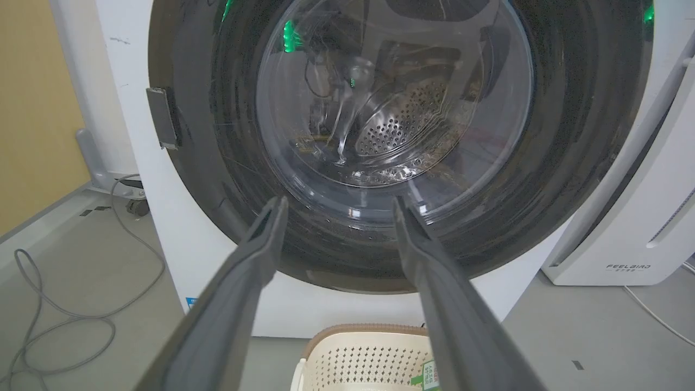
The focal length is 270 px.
less depth (pixel (x=247, y=53) vs pixel (x=61, y=363))	pixel (x=247, y=53)
less depth (the door seen at (x=570, y=136) vs pixel (x=596, y=348))	the door seen at (x=570, y=136)
less depth (pixel (x=485, y=228) vs pixel (x=629, y=25))	pixel (x=629, y=25)
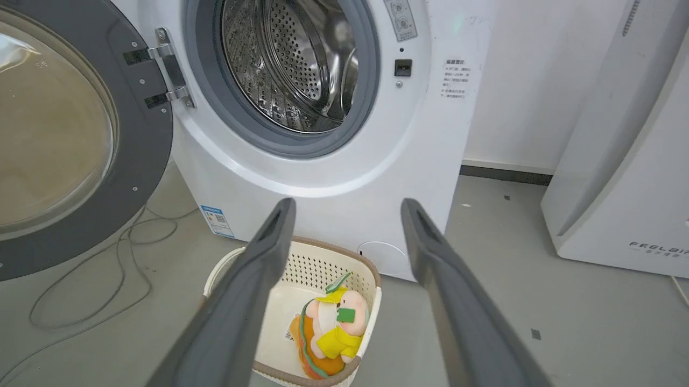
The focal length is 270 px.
less depth (pixel (x=100, y=315) vs pixel (x=52, y=109))	pixel (x=52, y=109)
less depth (pixel (x=119, y=290) vs pixel (x=562, y=360))	pixel (x=562, y=360)
less depth (pixel (x=236, y=134) vs pixel (x=402, y=147))	pixel (x=402, y=147)
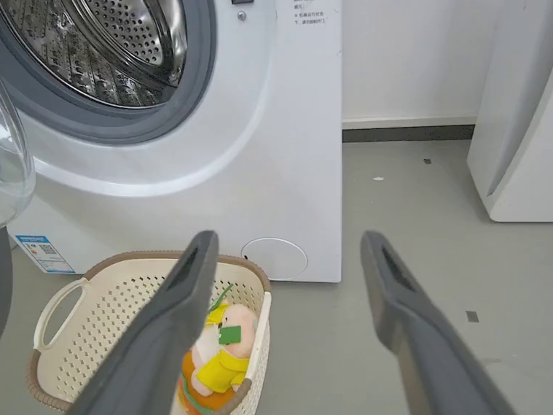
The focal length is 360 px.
less depth (pixel (x=465, y=189) vs pixel (x=546, y=136))	pixel (x=546, y=136)
less depth (pixel (x=505, y=271) vs pixel (x=254, y=220))	pixel (x=254, y=220)
